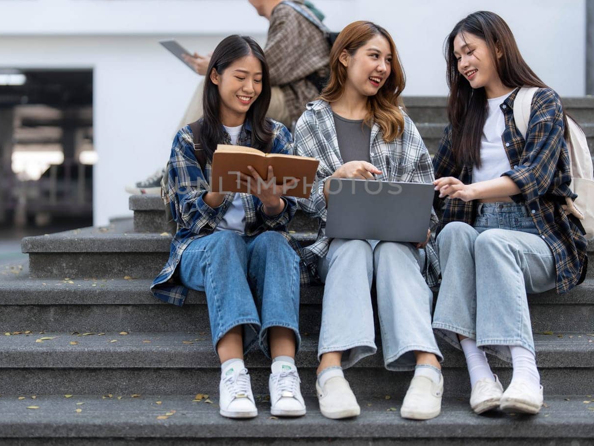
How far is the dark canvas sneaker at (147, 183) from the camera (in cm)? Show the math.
Opposite edges: (125, 190), (165, 170)
Actual span parallel to the image plane ≈ 23.7 cm
Span in the image = √((165 - 125)² + (190 - 170)²) = 45 px
Focal length ≈ 690 px
Depth = focal length × actual span / span in the image = 690 × 23.7 / 45 = 363.4 cm
